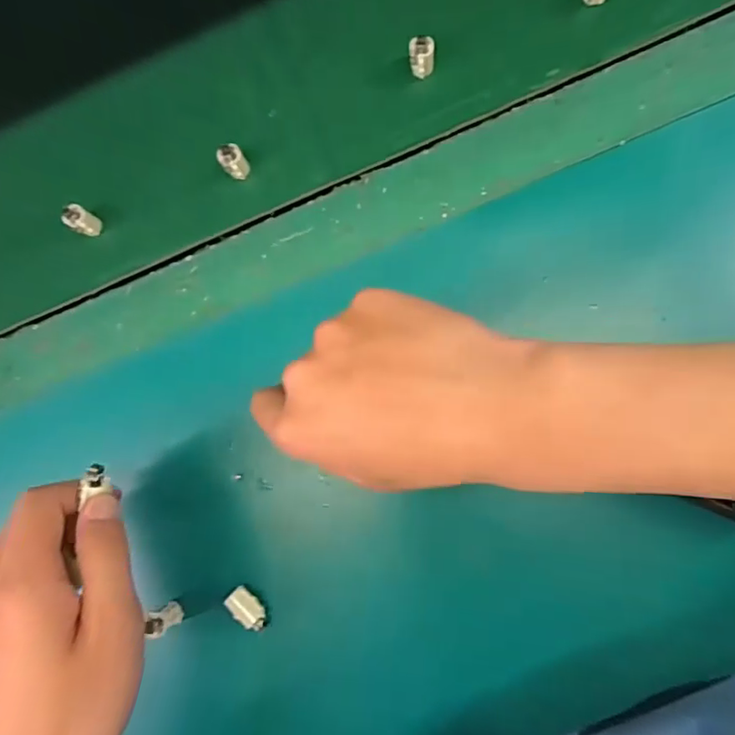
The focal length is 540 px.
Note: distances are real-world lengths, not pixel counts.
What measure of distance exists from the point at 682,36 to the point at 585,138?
8.4 centimetres

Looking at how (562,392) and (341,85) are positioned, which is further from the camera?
(341,85)

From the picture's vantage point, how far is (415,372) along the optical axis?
0.673 ft

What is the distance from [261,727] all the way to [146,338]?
27.5 cm

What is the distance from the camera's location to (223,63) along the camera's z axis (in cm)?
35.8

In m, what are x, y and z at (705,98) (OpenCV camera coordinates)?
(0.203, -0.162, 0.322)

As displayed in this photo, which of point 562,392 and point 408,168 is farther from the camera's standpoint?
point 408,168

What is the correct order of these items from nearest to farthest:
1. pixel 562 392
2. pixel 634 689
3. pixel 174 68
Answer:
pixel 562 392, pixel 634 689, pixel 174 68

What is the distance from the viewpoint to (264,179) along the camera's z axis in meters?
0.36

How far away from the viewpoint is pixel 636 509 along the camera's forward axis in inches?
13.99

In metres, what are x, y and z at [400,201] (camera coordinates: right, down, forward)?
(0.021, -0.105, 0.341)

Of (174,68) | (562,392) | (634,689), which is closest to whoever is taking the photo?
(562,392)

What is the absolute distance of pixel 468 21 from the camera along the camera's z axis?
1.175ft

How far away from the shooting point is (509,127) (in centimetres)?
33.4

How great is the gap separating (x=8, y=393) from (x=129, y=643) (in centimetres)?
21.5

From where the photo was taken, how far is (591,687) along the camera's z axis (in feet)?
1.09

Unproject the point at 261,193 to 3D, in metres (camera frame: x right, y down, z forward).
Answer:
(-0.073, -0.119, 0.366)

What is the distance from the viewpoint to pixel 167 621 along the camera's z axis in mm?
313

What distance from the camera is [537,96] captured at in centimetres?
33.8

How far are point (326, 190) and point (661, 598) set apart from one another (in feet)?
1.09

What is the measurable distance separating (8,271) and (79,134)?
12.7 cm

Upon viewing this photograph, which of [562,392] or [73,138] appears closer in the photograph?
[562,392]
